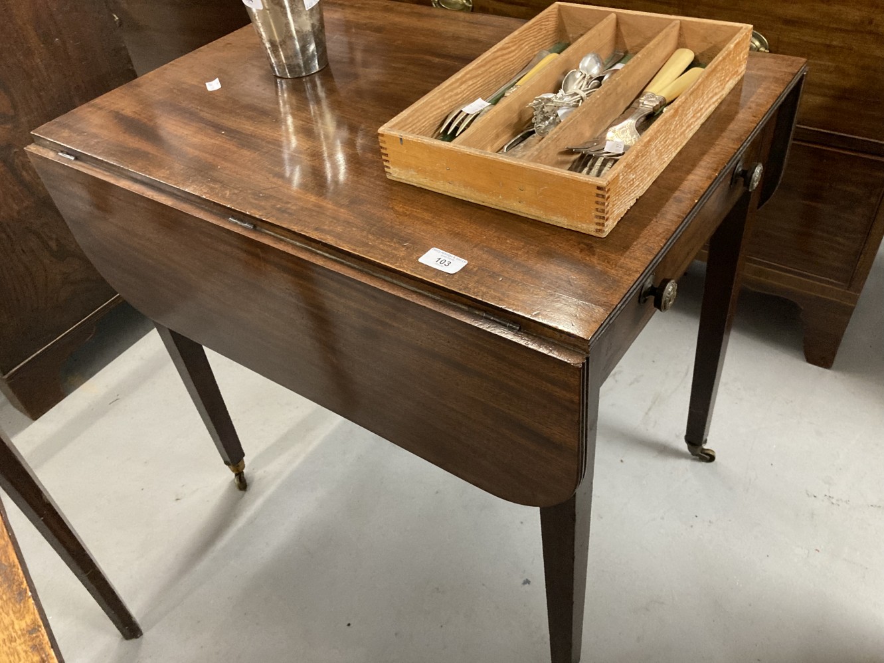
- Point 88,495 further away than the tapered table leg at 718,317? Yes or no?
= Yes
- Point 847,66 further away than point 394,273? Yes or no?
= Yes
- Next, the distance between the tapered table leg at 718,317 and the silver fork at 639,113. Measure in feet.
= 1.6
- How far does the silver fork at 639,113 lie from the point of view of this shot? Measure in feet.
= 4.4
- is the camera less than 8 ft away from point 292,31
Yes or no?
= Yes
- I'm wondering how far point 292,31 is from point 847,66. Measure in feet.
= 2.8
